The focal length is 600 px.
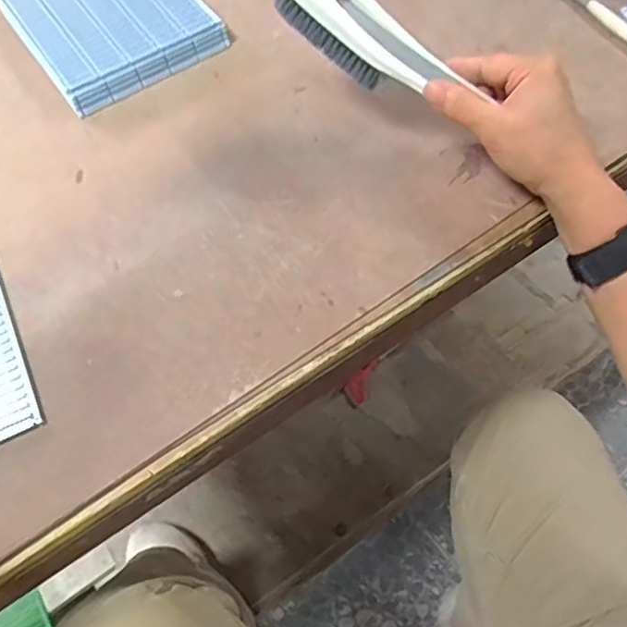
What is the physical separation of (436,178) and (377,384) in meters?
0.51

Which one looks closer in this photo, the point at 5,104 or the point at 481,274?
the point at 481,274

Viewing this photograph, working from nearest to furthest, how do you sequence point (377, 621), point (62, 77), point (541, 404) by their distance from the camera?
point (62, 77) < point (541, 404) < point (377, 621)

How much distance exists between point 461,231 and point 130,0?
362mm

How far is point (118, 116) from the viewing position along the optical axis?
521 mm

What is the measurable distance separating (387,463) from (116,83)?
22.92 inches

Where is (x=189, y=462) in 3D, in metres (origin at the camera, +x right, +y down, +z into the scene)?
(-0.076, 0.094, 0.378)

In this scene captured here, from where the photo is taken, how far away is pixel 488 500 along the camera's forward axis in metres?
0.54

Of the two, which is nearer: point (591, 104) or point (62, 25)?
point (591, 104)

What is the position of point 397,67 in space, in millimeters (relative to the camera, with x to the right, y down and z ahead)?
(58, -163, 417)

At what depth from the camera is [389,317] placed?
0.40 meters

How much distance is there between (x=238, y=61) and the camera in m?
0.54

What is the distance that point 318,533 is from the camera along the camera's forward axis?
81.6cm

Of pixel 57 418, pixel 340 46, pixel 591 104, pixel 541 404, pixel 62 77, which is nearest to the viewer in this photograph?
pixel 57 418

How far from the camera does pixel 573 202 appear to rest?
38.5 centimetres

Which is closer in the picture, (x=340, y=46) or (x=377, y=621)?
(x=340, y=46)

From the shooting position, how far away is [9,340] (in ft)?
1.36

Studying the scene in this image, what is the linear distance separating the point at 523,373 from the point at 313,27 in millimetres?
654

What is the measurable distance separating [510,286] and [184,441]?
74.6cm

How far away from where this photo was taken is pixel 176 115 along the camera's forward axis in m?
0.51

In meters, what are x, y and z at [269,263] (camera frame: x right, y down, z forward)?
(-0.028, -0.033, 0.424)

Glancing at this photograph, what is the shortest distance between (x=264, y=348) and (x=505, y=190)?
206mm

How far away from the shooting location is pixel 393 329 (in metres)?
0.41
